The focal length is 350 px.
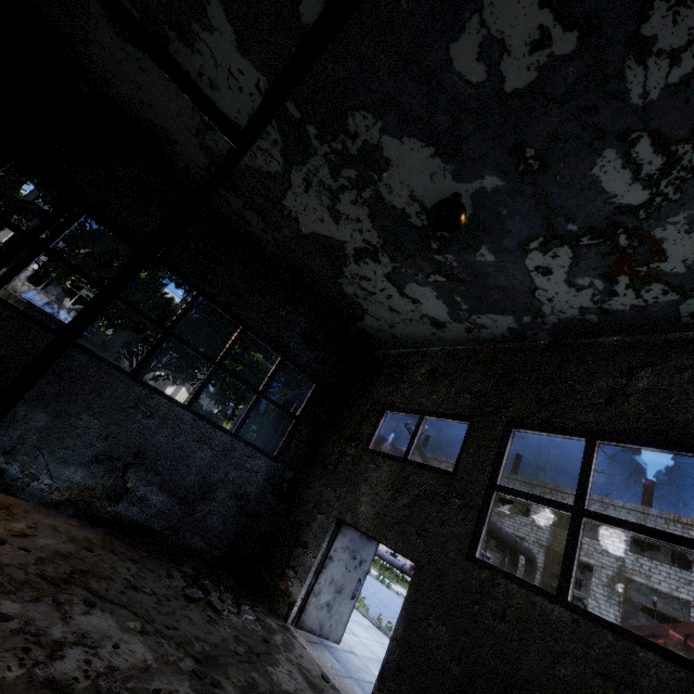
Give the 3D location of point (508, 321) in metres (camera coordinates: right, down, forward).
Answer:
(3.23, -0.51, 6.97)

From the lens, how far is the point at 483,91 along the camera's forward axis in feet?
12.9

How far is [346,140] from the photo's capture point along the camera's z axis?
17.2ft

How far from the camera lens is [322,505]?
8.40m

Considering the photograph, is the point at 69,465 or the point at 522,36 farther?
the point at 69,465

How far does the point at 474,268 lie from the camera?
6.21 m

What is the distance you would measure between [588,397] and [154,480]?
8443mm

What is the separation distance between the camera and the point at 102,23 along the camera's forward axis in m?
5.52

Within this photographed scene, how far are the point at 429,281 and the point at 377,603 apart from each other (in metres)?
14.3

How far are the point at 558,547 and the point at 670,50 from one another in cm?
2956

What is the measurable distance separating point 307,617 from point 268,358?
958 cm

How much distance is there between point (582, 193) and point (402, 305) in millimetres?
4270

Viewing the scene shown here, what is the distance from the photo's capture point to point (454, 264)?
20.8ft

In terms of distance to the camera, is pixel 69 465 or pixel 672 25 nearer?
pixel 672 25

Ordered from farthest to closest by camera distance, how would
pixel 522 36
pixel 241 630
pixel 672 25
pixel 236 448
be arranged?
pixel 236 448
pixel 241 630
pixel 522 36
pixel 672 25

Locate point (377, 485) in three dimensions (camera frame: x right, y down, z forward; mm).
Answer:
(678, 3035, 7617)

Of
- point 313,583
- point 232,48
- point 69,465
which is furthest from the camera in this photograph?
point 313,583

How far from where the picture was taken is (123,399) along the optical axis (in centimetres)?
707

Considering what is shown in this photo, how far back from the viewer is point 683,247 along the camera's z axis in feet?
14.2

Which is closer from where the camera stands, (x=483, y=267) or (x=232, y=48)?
(x=232, y=48)

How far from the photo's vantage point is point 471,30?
11.7 ft

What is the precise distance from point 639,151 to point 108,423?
30.3 feet

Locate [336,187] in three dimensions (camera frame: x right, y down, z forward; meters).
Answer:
(-0.18, -2.81, 6.11)
